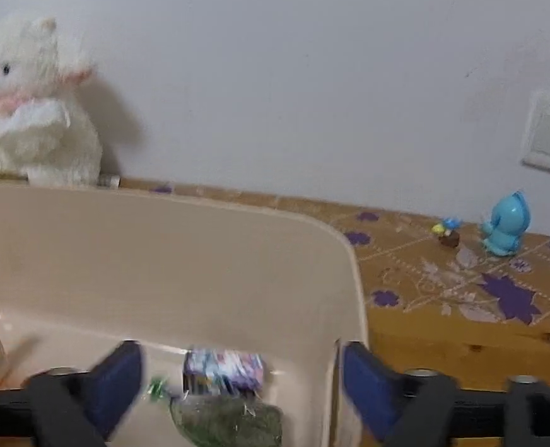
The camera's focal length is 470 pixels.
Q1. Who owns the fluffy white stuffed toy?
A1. The photo doesn't show who owns it, so I can't tell.

Q2. Looking at this photo, what's the depth of the wooden table located at 473,304, in m? Leave out the unit.
A2. 0.399

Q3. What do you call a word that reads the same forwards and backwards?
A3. It's called a palindrome.

Q4. Depth to the tinier toy located at 446,234, please. Report lengths in m. Leave out the unit.
A4. 0.488

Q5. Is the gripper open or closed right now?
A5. It's open.

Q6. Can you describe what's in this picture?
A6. A pale bin with a few small items in it sits in front of a wooden surface decorated with purple leaf shapes, with a fluffy white stuffed toy and small figures near a plain wall.

